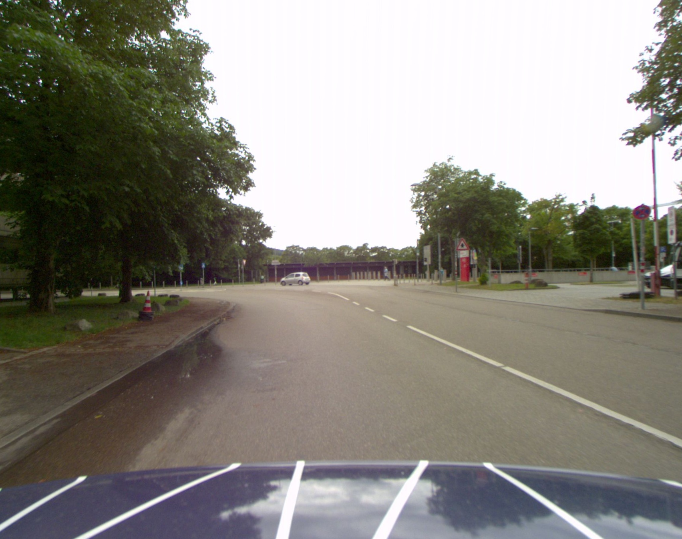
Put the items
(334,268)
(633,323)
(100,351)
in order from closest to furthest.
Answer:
(100,351)
(633,323)
(334,268)

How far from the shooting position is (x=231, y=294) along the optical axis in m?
30.6

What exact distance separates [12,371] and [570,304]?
55.5ft

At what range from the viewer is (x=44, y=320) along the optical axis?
1029cm

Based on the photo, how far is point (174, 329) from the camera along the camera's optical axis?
11.0m

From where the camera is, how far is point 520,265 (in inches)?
2649

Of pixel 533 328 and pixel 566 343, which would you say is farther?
pixel 533 328

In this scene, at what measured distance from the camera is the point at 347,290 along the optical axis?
2947 cm

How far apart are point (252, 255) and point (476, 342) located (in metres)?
62.7

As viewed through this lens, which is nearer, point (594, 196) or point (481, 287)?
point (481, 287)

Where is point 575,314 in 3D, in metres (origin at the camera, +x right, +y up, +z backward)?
(7.35, -1.44, -12.54)

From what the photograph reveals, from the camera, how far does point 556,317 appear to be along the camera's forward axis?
1195cm

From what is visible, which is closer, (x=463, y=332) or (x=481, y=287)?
(x=463, y=332)

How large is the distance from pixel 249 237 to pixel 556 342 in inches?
2195

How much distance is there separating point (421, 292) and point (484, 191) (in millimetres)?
7839

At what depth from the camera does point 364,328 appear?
1093 cm

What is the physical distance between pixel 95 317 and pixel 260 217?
175ft

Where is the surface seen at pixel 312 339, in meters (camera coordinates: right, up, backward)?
(-0.83, -1.85, -9.58)

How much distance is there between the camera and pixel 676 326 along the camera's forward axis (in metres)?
9.69

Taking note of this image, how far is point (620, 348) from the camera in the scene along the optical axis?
7587mm

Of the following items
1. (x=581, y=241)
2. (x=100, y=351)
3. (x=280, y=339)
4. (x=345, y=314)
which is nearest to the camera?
(x=100, y=351)

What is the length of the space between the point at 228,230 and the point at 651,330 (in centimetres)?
1460

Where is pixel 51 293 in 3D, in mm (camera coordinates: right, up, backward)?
(-9628, -802, -11052)
